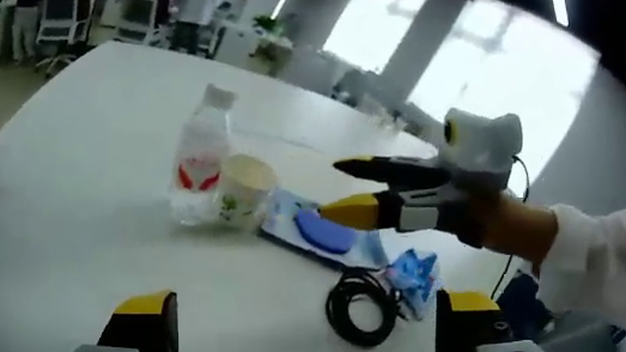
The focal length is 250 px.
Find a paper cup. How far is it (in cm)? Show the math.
Location: (248, 178)
Opposite edges: (238, 228), (252, 157)
Size in the image = sqrt((252 - 238)^2 + (228 - 157)^2) = 72 px
Actual size ≈ 9.4 cm
Distance = focal length * actual size / size in the image = 250 * 9.4 / 72 = 32.6 cm
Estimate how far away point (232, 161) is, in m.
0.311
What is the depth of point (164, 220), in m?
0.284
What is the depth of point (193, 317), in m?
0.212
